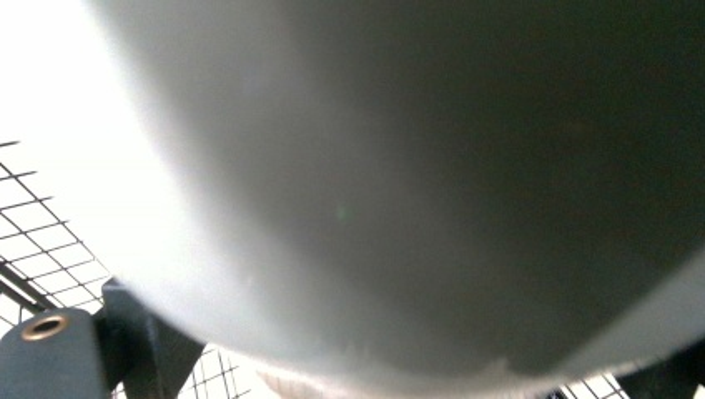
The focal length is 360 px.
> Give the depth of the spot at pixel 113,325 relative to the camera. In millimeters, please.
It's 67 mm away.
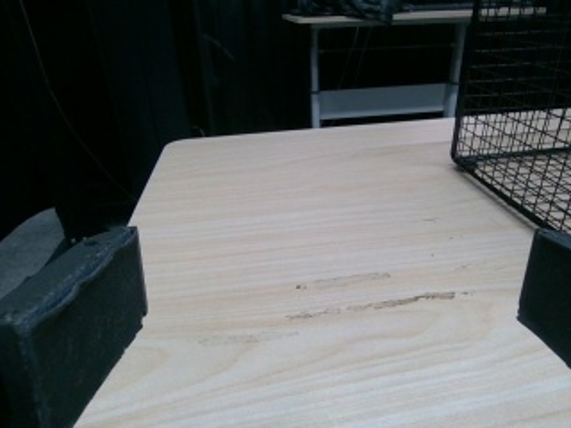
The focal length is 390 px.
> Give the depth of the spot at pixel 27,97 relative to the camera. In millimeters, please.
It's 1180 mm away.
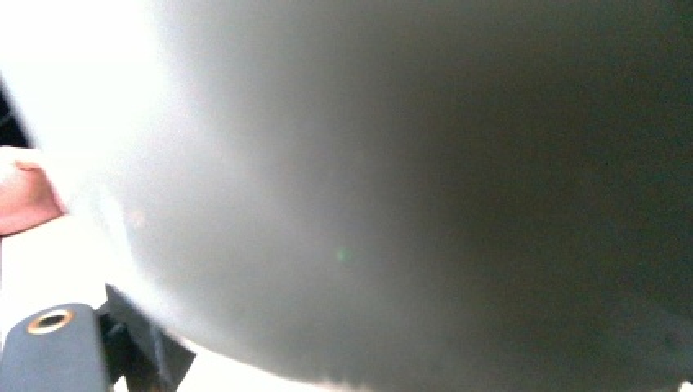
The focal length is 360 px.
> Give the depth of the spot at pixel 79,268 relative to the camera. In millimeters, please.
It's 322 mm away.
